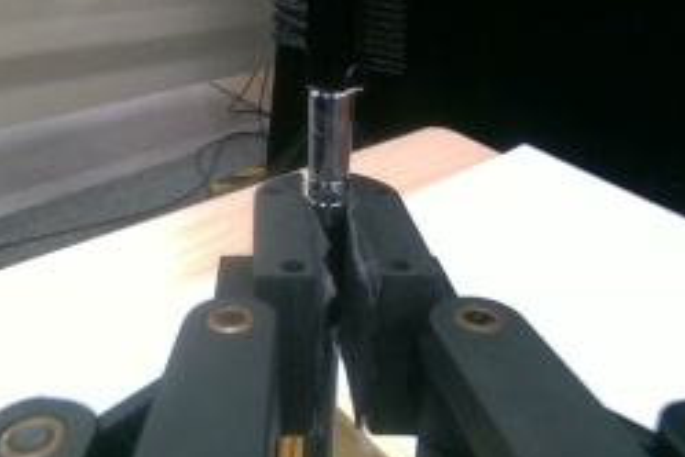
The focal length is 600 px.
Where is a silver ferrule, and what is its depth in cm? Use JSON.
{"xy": [331, 103], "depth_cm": 9.1}
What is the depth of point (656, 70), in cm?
97.2
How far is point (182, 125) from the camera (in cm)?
197.6
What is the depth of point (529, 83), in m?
1.15
